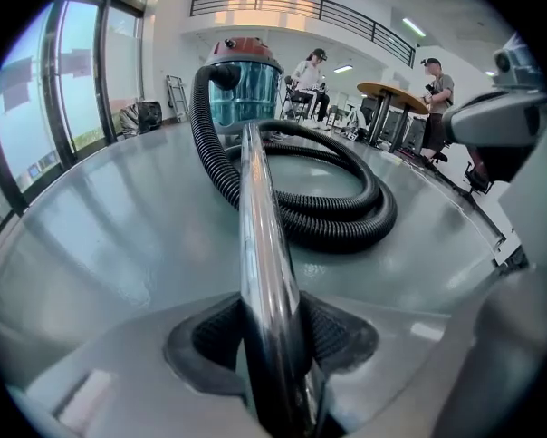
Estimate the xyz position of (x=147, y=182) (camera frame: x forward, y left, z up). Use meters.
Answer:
(0.289, 0.345, 0.103)

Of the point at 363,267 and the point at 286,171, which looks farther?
the point at 286,171

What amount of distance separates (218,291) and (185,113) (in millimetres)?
3864

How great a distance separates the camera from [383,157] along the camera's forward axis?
0.966m

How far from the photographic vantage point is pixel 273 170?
35.5 cm

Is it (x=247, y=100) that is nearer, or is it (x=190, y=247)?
(x=190, y=247)

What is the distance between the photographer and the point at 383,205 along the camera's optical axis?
0.238 m

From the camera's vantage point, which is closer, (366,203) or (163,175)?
(366,203)

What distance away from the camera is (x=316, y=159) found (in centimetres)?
46.6

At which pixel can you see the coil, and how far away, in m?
[342,228], 0.179 m

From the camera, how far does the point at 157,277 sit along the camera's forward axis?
127 mm

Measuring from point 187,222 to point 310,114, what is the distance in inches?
82.65

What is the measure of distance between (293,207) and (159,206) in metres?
0.253

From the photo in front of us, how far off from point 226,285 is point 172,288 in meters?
0.064

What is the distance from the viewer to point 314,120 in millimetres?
1672

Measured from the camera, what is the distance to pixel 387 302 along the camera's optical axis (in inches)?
5.33

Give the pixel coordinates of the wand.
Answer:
(256, 209)

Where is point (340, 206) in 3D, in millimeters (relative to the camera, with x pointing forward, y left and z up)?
(219, -113, 22)

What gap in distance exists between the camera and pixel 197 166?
1.185 feet
